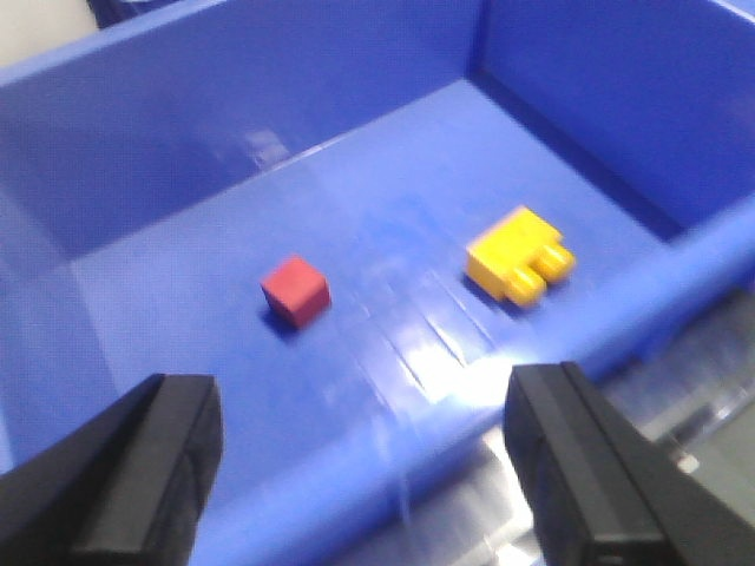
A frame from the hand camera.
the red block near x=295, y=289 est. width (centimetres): 4.4
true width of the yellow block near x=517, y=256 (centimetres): 6.7
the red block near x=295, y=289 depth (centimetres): 41.4
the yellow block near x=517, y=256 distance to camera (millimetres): 415
